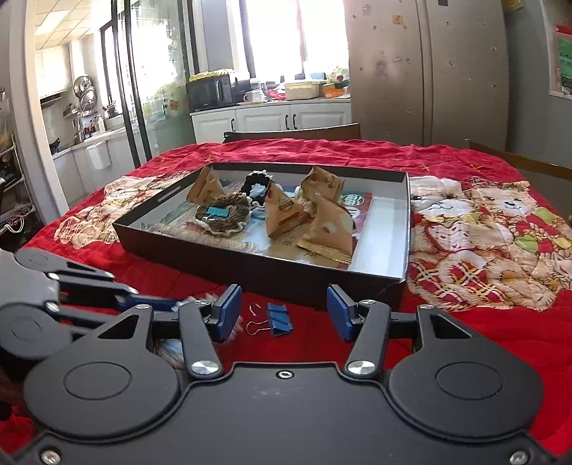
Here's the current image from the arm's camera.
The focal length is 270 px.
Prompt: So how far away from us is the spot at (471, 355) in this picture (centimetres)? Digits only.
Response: 5

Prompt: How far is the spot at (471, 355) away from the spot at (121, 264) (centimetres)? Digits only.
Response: 33

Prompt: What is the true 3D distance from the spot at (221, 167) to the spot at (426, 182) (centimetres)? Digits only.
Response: 34

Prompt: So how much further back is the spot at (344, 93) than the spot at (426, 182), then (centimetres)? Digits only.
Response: 133

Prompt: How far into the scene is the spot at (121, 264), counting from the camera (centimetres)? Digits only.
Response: 27

